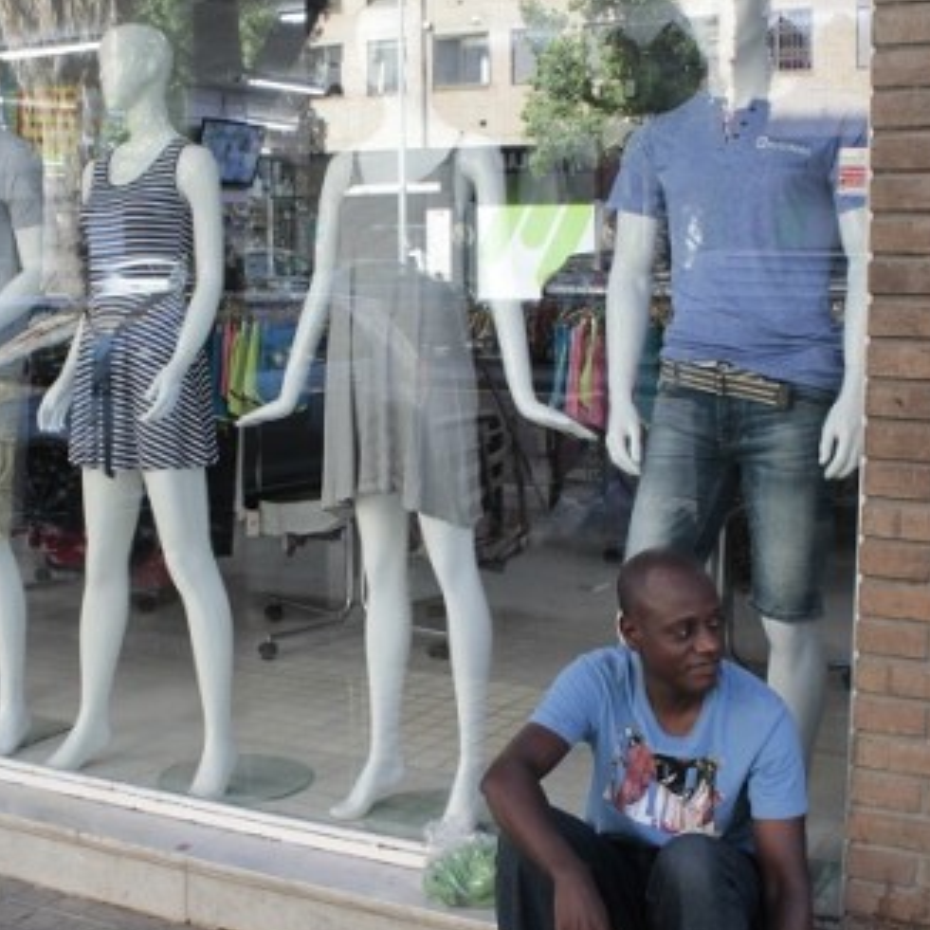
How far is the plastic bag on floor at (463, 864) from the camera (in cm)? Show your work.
Endpoints: (475, 830), (475, 909)
Real size: about 18.2 cm
Size in the image = 909 - 830 = 79 px
Focal length: about 1660 px
Distance from the camera = focal length * real size / size in the image = 1660 * 18.2 / 79 = 382.4 cm
